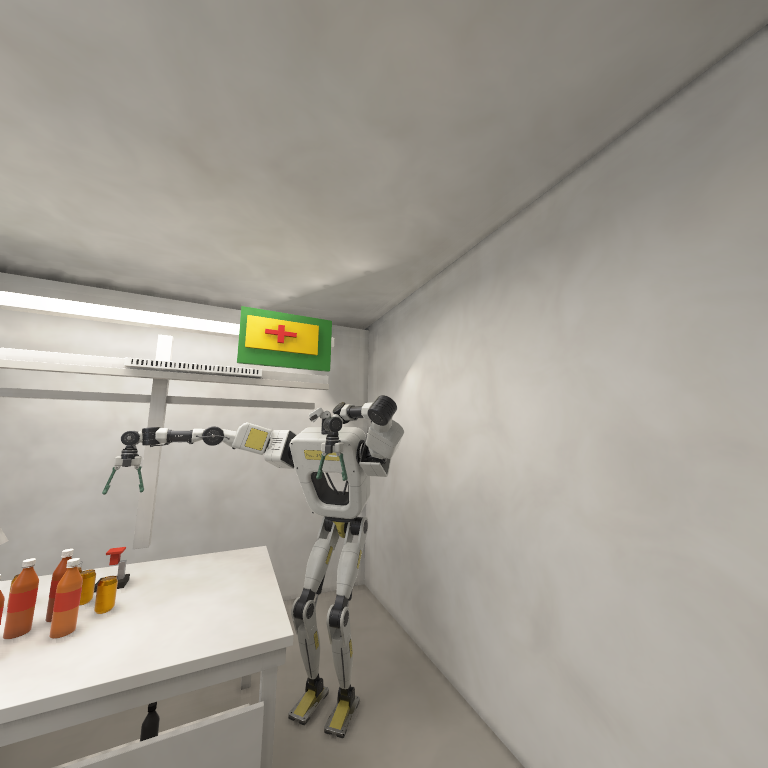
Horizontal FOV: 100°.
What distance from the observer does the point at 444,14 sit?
864 mm

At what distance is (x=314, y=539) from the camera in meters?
2.87

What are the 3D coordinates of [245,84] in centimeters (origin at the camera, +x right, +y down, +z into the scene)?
(-45.5, -98.4, 104.3)

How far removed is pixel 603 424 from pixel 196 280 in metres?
2.72

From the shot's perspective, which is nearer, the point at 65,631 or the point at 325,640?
the point at 65,631

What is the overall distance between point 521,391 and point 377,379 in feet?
5.65

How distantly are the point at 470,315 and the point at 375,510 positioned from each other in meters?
1.96

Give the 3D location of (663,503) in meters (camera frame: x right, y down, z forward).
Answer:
(0.885, 0.378, 1.006)

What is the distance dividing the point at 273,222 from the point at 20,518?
8.345ft

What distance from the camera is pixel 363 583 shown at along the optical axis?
3.01 m

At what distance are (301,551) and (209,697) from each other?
1.14 m

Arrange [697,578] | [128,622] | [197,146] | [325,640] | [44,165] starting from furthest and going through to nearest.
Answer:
[325,640] > [44,165] > [197,146] > [128,622] > [697,578]

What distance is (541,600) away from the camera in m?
1.36

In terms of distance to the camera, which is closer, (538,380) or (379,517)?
(538,380)

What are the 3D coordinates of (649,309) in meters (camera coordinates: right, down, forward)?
(0.902, -0.253, 1.079)

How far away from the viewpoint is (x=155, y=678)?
0.94m

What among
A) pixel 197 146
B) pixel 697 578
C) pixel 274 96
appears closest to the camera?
pixel 697 578

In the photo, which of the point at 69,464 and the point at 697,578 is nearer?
the point at 697,578

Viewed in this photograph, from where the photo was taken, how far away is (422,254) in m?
2.03

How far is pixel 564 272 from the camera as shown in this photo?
1.38 metres

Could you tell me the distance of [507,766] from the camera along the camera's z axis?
137.6 centimetres

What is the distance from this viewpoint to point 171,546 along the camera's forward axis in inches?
95.18

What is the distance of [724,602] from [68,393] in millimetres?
3023
